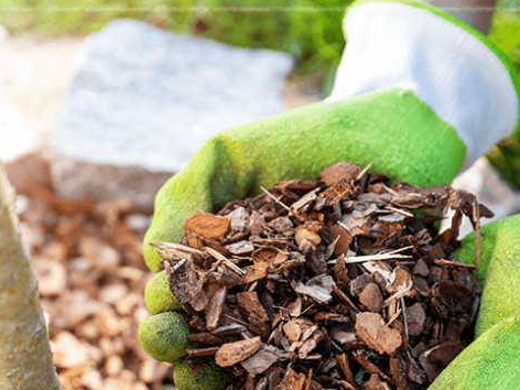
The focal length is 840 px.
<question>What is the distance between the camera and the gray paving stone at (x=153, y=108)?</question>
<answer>558 mm.</answer>
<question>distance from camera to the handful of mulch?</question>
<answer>318 mm.</answer>
